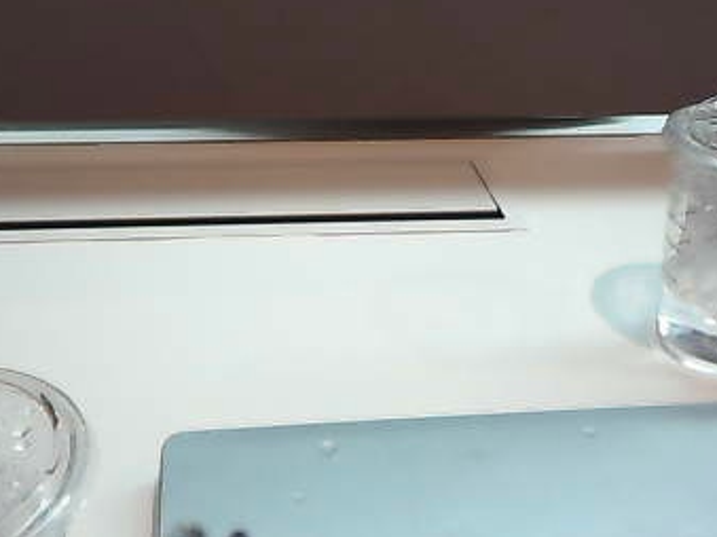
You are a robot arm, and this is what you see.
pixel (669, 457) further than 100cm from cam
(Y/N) N
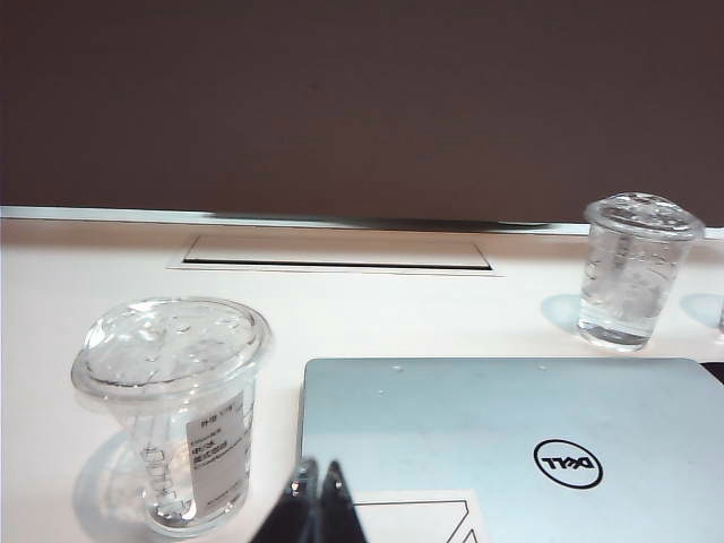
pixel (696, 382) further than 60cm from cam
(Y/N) N
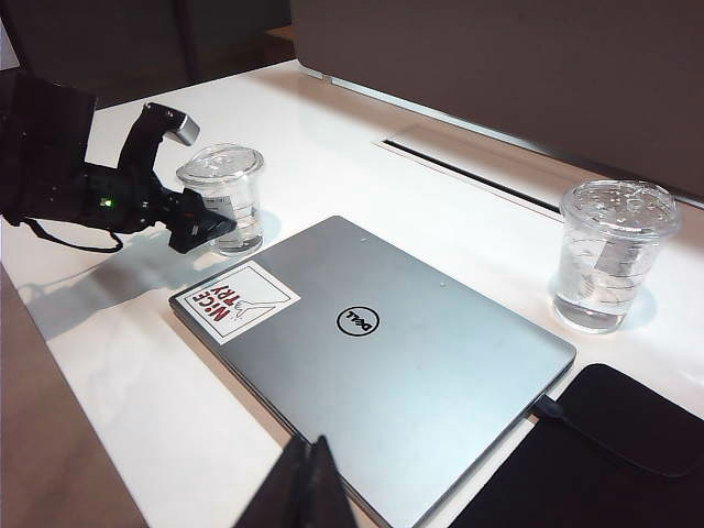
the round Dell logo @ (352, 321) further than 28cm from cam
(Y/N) Y
